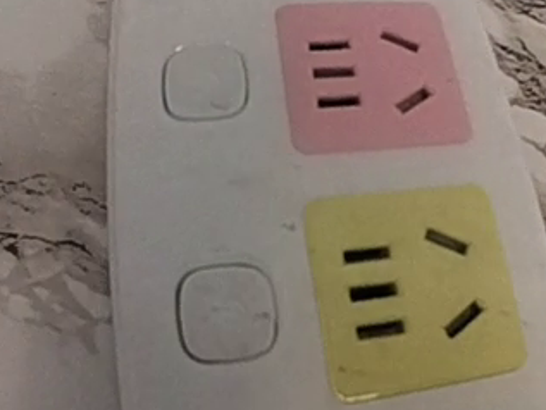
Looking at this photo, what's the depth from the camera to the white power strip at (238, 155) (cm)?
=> Looks like 10.1 cm.
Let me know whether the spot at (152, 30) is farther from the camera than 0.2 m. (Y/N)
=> N
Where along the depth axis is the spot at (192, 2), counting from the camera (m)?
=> 0.115 m or so.
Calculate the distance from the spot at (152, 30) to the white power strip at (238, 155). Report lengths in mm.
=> About 35 mm.
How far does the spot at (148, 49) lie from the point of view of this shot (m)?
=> Its depth is about 0.112 m.
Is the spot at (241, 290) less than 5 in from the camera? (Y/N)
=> Y
